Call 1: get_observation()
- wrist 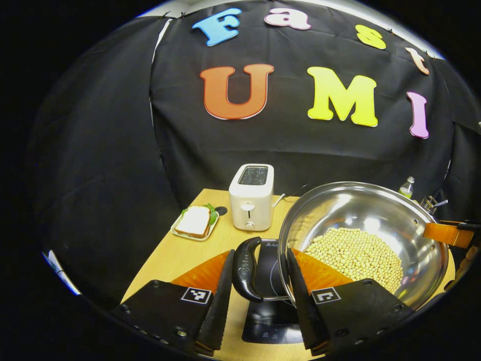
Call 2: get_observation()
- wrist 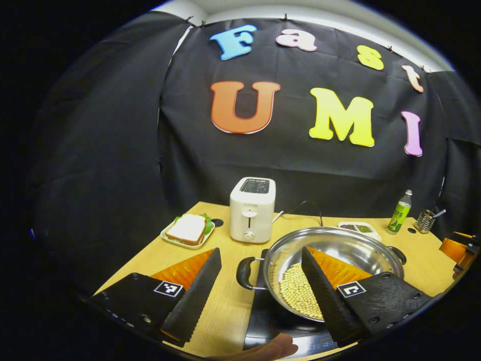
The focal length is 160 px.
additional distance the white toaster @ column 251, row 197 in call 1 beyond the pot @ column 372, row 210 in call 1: 0.22 m.
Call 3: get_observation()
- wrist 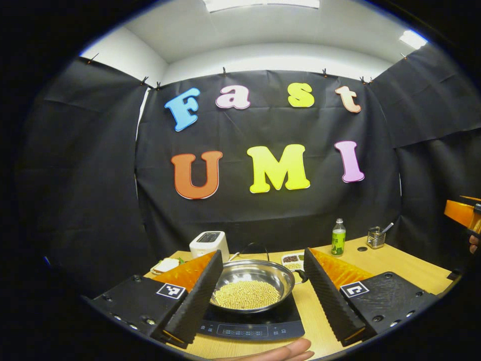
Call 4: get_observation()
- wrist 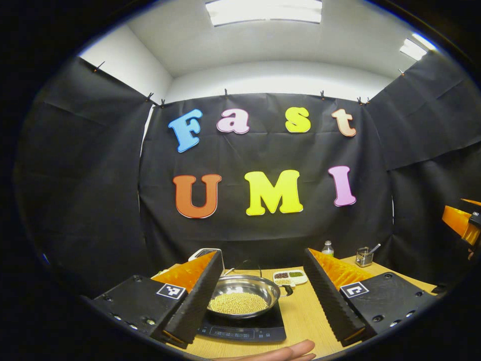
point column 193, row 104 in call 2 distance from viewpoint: 0.64 m.
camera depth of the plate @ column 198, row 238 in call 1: 0.43 m.
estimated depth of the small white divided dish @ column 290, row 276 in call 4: 0.58 m.
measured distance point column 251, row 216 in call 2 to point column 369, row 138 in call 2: 0.70 m.
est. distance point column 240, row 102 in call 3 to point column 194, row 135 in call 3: 0.36 m.
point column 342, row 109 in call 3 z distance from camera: 0.83 m.
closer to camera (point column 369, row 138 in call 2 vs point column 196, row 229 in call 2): Point column 196, row 229 in call 2.
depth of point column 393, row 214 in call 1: 0.16 m.
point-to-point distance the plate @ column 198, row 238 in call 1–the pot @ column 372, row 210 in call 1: 0.43 m.
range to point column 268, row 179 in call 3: 0.87 m.
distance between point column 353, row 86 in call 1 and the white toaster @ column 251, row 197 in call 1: 0.68 m.
